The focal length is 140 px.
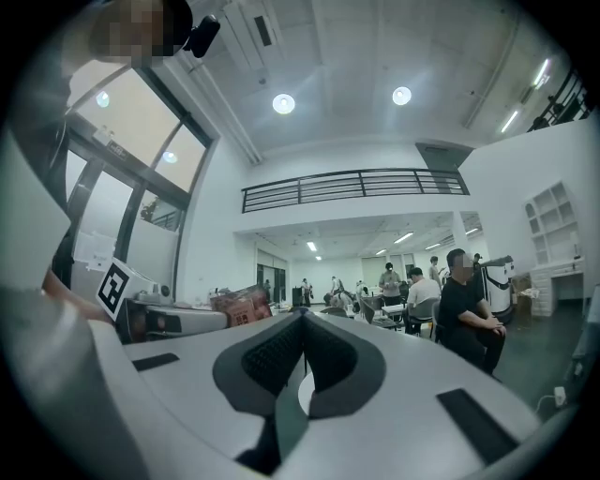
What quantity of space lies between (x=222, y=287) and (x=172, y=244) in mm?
1377

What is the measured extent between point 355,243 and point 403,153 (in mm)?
3516

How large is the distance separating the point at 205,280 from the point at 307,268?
165.76 inches

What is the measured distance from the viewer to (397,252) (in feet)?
19.091

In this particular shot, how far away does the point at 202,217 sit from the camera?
246.6 centimetres

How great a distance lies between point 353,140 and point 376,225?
8.810 feet

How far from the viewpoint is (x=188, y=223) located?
2244mm

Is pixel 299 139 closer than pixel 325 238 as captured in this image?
Yes

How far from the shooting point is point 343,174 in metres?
3.346

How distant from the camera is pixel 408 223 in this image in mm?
3729

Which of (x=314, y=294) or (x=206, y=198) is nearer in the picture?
(x=206, y=198)

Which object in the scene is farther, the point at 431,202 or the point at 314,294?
the point at 314,294

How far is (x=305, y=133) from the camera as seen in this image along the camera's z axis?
354.2 cm

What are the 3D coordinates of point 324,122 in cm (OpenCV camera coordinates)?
(64.0, -331.1, 325.4)

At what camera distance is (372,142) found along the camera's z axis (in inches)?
141.55

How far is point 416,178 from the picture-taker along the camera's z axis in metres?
2.952

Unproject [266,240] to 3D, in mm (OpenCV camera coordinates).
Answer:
(-1248, -15, 4945)
